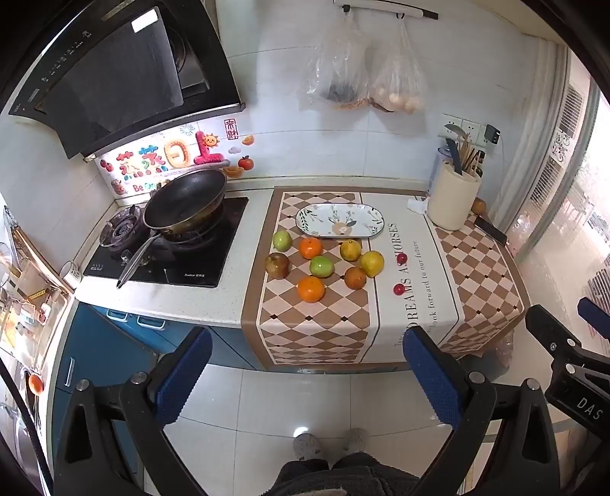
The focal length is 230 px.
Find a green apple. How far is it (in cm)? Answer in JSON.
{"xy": [320, 267], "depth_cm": 58.2}
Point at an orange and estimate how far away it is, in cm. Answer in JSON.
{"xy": [310, 288], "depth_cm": 54.4}
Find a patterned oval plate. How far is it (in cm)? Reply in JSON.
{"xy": [316, 219], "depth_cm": 74.5}
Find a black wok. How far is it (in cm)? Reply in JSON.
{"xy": [181, 207], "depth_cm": 73.8}
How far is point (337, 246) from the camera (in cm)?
67.8
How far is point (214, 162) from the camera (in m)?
0.804
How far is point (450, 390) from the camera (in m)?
0.063
